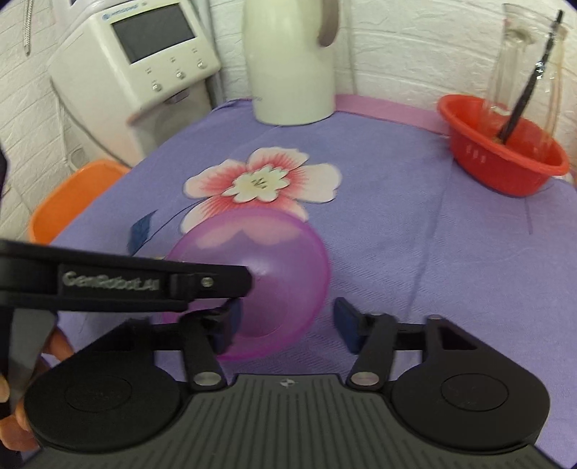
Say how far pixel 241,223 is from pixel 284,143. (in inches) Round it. 8 inches
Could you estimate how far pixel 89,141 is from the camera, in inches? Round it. 21 inches
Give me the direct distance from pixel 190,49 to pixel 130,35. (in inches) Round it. 5 inches
